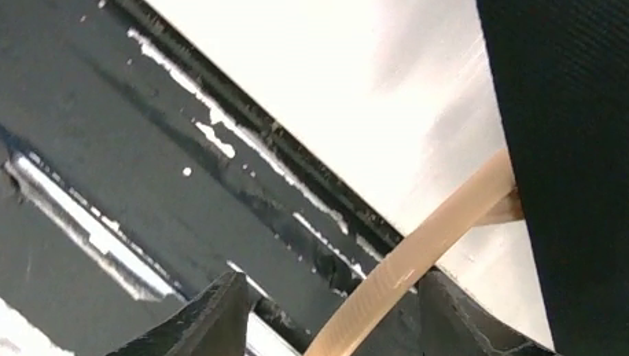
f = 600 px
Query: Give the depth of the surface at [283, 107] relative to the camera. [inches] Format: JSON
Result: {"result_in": 7.6}
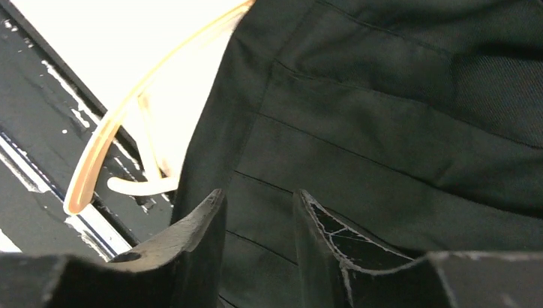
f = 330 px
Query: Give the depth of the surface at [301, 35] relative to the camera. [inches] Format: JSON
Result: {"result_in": 7.0}
